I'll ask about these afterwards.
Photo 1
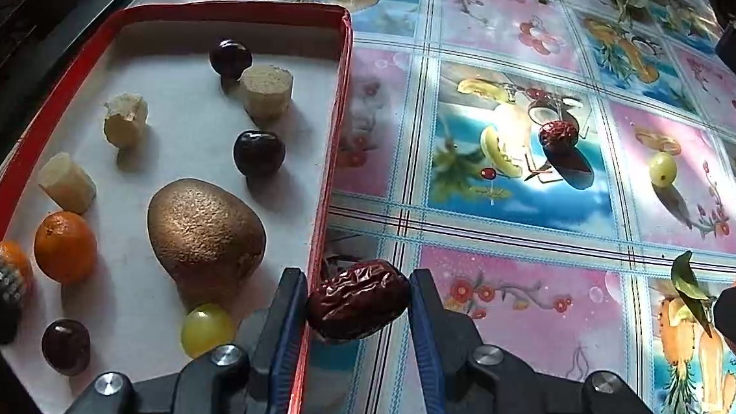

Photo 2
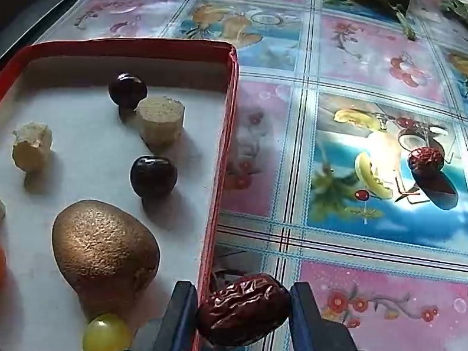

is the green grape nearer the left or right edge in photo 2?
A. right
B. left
B
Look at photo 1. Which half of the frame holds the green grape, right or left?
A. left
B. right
A
